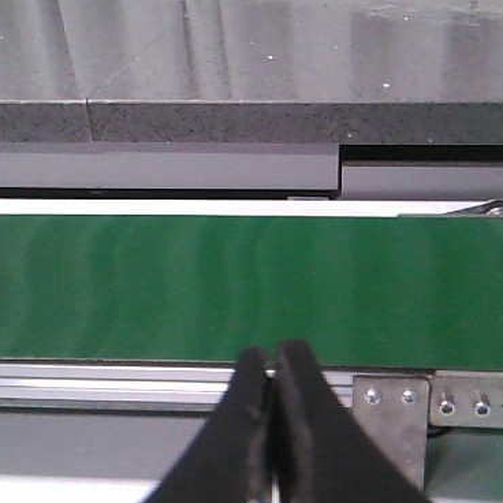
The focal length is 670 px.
Operator: How far must I push the gripper forward so the fingertips line up with the bolted metal bracket?
A. 0.076 m
B. 0.150 m
Robot: B.
Operator: Is the target, the bolted metal bracket, left or right of where the fingers are?
A. left
B. right
Robot: B.
